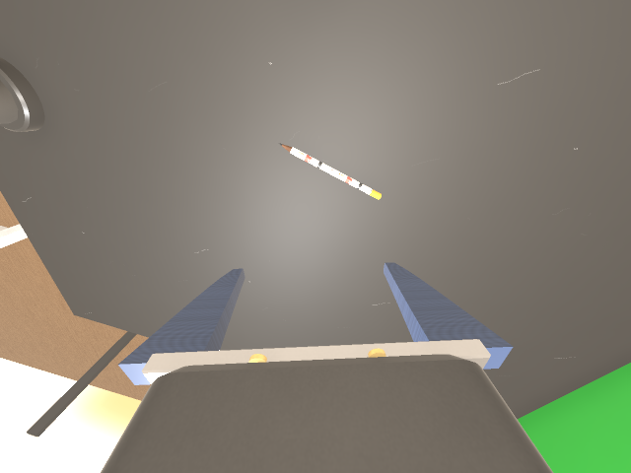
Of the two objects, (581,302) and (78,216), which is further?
(78,216)

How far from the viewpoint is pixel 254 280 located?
1.363ft

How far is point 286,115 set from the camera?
0.857 feet

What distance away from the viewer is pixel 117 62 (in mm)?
261

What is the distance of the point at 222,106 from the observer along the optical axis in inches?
10.54

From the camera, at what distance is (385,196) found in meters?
0.292

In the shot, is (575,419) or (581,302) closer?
(581,302)

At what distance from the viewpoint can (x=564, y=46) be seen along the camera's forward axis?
0.196 m

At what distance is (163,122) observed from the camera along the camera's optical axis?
28.9 centimetres

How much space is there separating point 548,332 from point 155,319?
0.811 metres

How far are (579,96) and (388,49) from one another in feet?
0.617

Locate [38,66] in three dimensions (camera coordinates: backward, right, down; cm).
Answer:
(-27.8, -35.2, -21.6)

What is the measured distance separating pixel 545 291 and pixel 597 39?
30.2 cm

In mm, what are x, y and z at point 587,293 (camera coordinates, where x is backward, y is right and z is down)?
(-316, 393, 82)

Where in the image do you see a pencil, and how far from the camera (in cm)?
(332, 171), 27.9 cm

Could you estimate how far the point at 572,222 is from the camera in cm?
27.0

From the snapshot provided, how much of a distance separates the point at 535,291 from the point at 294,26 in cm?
47.0

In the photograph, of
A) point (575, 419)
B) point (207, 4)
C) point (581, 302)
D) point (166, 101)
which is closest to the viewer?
point (207, 4)
